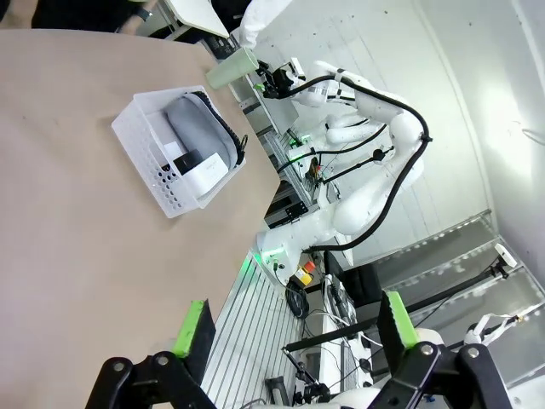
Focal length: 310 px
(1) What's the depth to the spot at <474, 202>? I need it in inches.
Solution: I'd estimate 111.9 in.
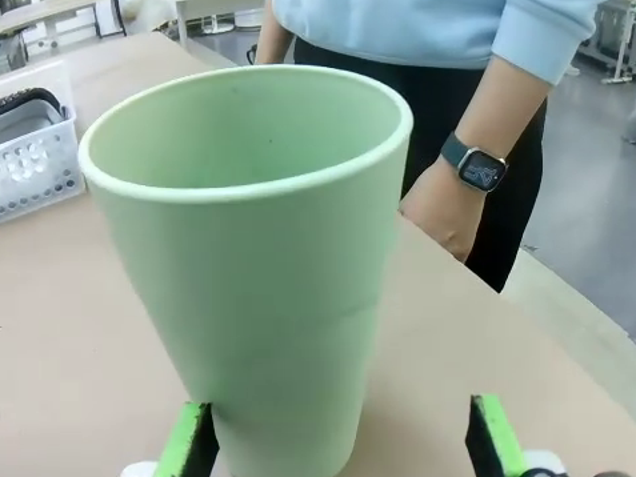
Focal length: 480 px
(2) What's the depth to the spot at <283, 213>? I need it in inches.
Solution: I'd estimate 3.7 in.
